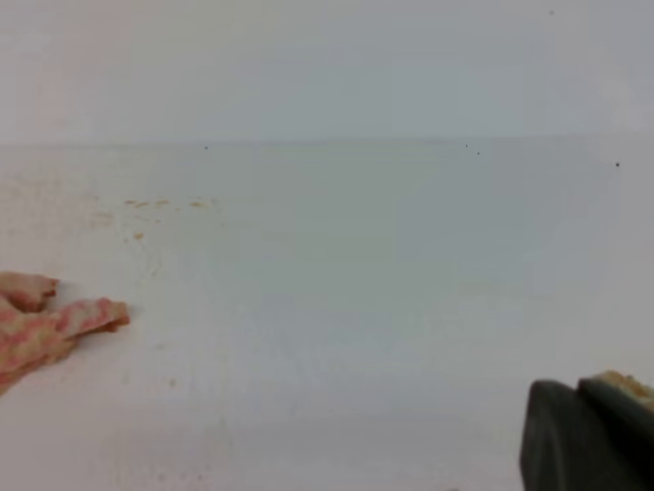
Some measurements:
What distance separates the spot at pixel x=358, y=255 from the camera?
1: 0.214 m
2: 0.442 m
2
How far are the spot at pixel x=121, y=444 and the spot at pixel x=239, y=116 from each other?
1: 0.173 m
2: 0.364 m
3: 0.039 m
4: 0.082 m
2
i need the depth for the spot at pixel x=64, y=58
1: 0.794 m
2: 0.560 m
2
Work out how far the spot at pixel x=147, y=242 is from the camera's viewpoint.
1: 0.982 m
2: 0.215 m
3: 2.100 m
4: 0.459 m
4
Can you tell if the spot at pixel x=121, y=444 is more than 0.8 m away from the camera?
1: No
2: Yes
1
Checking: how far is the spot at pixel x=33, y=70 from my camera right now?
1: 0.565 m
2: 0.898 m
1
